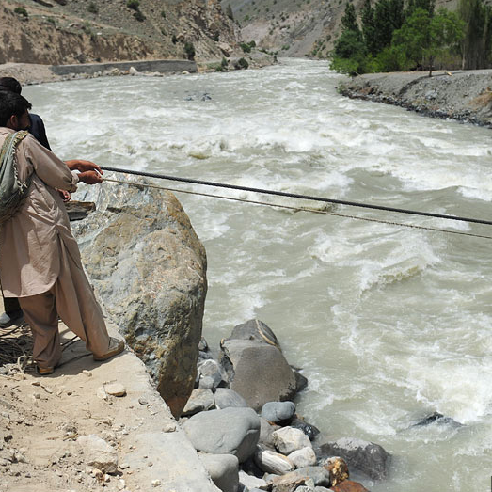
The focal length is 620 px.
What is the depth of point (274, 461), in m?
4.707
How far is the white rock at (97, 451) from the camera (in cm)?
306.2
